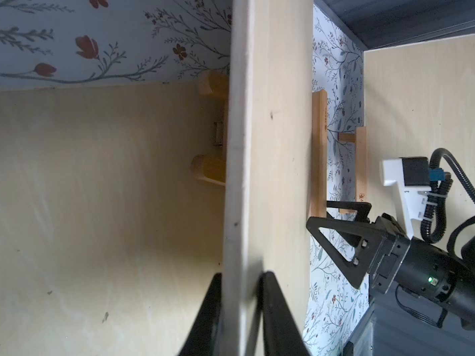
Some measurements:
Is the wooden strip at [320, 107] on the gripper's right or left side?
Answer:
right
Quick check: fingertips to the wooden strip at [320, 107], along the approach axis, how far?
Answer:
10.3 inches
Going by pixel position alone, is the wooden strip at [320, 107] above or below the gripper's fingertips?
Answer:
above
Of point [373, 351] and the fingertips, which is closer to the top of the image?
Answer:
the fingertips
